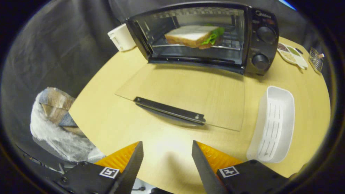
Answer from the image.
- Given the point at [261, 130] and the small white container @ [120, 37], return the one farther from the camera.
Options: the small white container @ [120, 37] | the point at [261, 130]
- the small white container @ [120, 37]
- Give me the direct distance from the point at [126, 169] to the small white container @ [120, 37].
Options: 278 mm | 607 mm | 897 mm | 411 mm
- 607 mm
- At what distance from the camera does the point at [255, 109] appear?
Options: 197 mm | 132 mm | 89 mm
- 197 mm
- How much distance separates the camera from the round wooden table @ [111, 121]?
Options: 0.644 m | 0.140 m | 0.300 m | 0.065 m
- 0.300 m
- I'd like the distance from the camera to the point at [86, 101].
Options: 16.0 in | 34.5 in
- 16.0 in
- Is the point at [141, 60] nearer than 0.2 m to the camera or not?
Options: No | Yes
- No
